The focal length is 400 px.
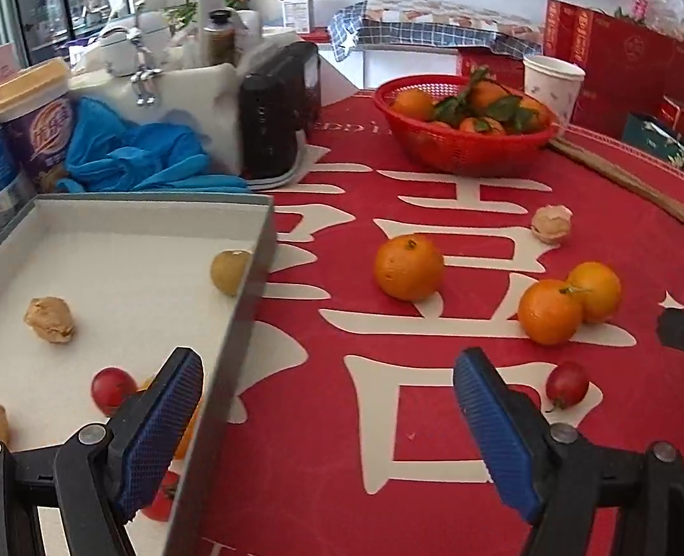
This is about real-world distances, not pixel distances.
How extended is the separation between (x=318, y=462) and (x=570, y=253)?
0.211 metres

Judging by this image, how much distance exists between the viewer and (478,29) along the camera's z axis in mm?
1217

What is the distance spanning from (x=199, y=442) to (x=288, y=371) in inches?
2.52

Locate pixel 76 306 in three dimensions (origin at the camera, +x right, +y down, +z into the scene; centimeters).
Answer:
(-16.5, 2.1, 20.6)

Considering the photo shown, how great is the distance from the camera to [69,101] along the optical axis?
24.8 centimetres

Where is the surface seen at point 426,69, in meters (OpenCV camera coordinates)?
(0.352, -0.838, 1.412)

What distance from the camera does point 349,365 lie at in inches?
7.36

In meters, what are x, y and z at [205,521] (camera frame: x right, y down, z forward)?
(-0.054, 0.099, 0.131)

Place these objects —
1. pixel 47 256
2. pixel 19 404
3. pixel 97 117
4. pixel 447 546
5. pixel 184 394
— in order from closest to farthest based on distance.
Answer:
1. pixel 184 394
2. pixel 447 546
3. pixel 19 404
4. pixel 47 256
5. pixel 97 117

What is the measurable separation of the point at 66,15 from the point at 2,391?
7.362ft

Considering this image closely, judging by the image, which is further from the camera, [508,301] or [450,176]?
[450,176]

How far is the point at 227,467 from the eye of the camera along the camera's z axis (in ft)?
0.487

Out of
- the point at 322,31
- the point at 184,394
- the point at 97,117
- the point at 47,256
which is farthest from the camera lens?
the point at 322,31

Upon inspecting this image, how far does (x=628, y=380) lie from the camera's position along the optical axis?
16.7 cm

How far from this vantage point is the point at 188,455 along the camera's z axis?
118mm

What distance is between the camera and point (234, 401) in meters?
0.173

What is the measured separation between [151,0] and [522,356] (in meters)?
2.153

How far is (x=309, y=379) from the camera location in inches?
7.15

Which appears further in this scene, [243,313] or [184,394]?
[243,313]

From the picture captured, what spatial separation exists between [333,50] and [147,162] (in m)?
1.407

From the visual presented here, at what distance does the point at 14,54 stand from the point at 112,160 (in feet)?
7.774

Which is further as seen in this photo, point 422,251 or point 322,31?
point 322,31

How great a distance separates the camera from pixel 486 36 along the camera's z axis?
48.42 inches
